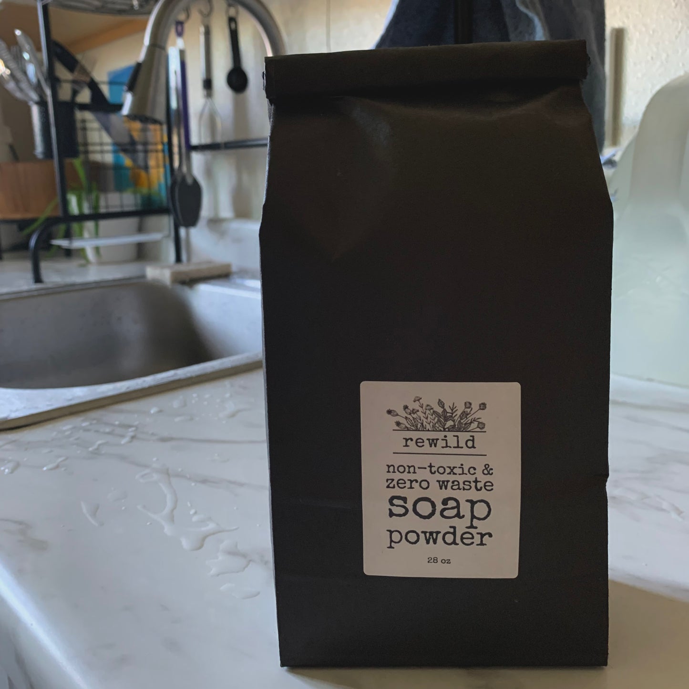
**Need the black paper bag at (439, 354)'s length.
1. 772 mm 2. 416 mm 3. 224 mm**
3

**Need the rolled top of paper bag at (424, 68)'s length.
1. 166 mm 2. 81 mm 3. 116 mm**
3

**Edge to edge, how wide is the white rectangular label at (441, 478)?
1. 58 mm 2. 37 mm**
1

